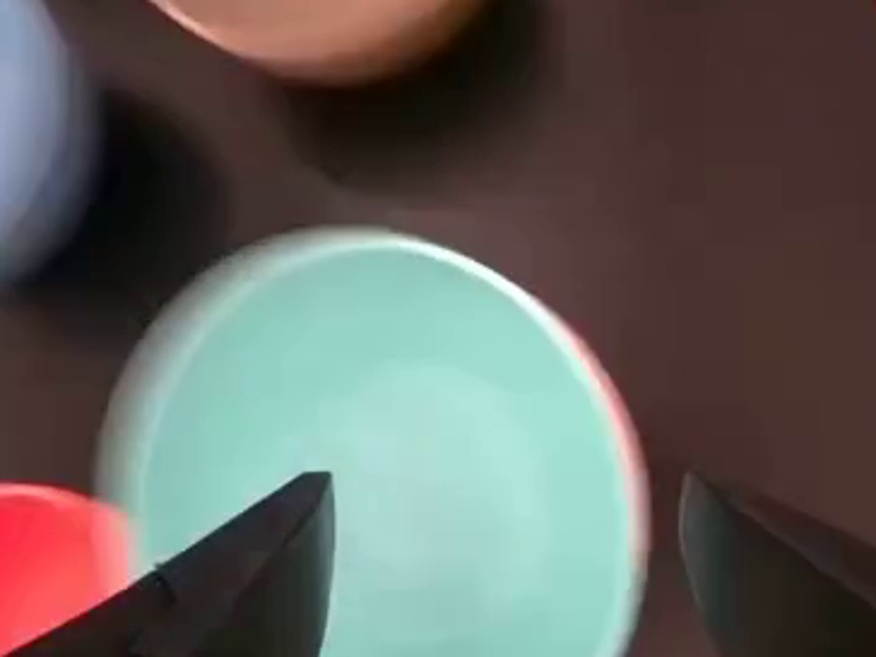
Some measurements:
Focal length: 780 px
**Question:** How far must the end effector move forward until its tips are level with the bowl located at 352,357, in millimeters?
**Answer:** Roughly 107 mm ahead of the tips.

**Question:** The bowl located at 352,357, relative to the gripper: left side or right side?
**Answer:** Confirmed: left.

